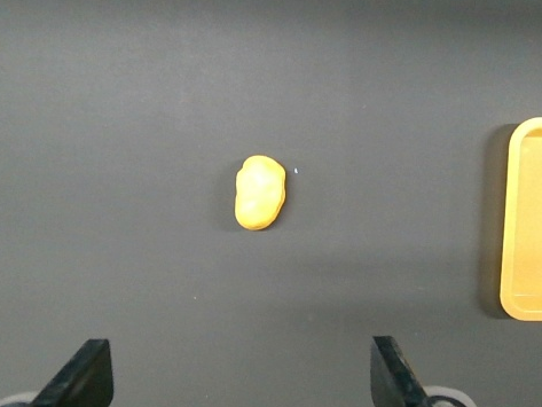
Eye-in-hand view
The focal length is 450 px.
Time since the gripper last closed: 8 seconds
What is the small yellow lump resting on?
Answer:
A plain grey surface
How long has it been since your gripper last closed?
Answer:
It has been 8 seconds since my gripper last closed.
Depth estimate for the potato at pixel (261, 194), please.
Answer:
54.2 centimetres
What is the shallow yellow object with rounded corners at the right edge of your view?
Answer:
A tray
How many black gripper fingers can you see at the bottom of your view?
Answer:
Two
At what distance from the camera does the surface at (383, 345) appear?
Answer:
14.2 centimetres
